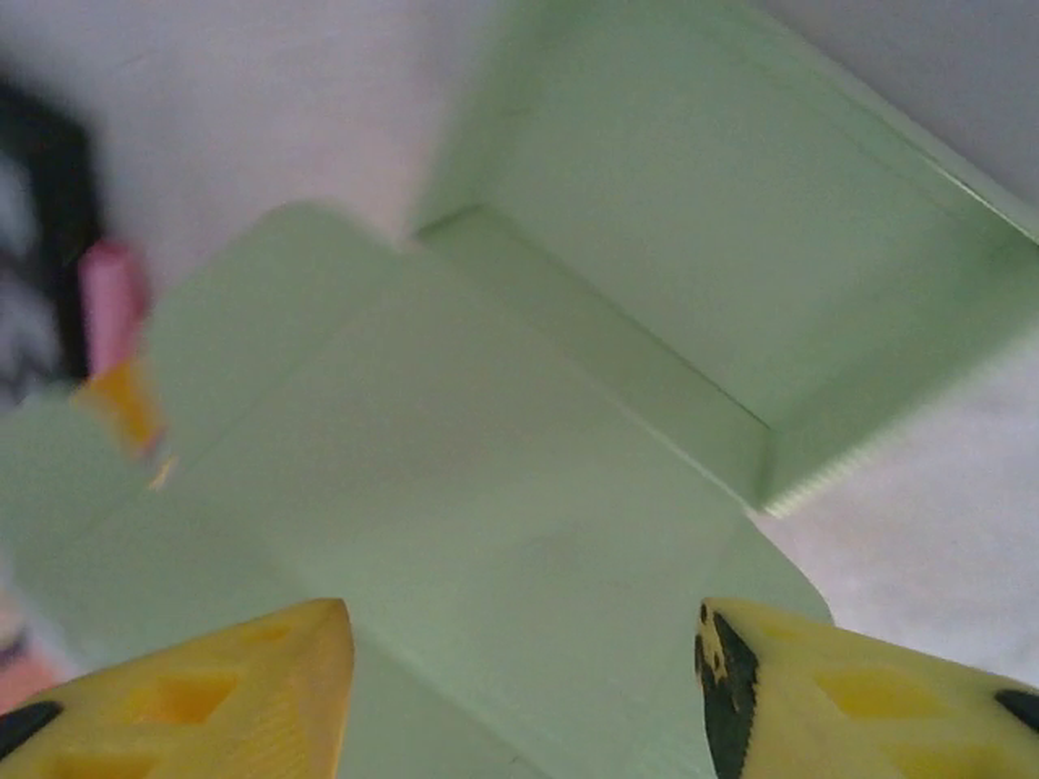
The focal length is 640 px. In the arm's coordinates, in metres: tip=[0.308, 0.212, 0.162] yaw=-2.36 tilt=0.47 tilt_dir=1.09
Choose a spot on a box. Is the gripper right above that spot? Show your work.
Box: pixel (694, 268)
Going straight down, the gripper lands at: (722, 259)
Offset right in the image ≈ -0.008 m
Offset up in the image ≈ -0.004 m
Image right, in the arm's axes = (cos(yaw), sin(yaw)) = (cos(-2.36), sin(-2.36)) = (-0.710, -0.704)
Image up, in the arm's axes = (-sin(yaw), cos(yaw)) = (0.704, -0.710)
Move = offset right × image right + offset up × image up = -0.008 × (-0.710, -0.704) + (-0.004) × (0.704, -0.710) = (0.003, 0.008) m
New position = tip + move = (0.308, 0.212) + (0.003, 0.008) = (0.311, 0.220) m
Length of the move = √(0.003² + 0.008²) = 0.009 m
Lined up (within 0.02 m)? 0.009 < 0.02, so yes
